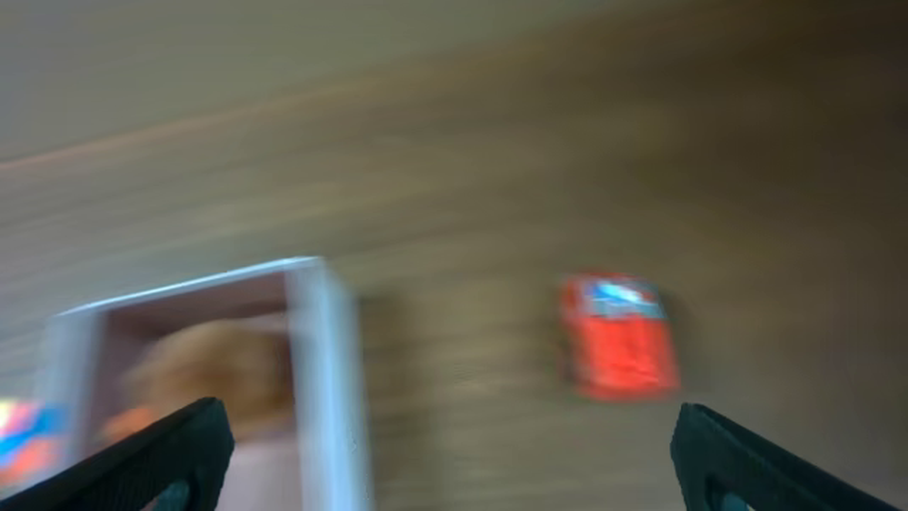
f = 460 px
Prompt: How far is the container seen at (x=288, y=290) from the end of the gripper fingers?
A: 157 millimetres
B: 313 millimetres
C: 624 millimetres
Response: B

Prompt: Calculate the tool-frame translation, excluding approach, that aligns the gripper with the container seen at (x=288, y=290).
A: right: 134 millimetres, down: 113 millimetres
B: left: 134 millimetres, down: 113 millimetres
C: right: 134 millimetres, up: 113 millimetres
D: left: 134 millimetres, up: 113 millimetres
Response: B

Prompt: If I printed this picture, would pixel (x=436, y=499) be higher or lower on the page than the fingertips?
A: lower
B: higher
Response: A

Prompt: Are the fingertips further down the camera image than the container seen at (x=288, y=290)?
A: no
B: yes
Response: B

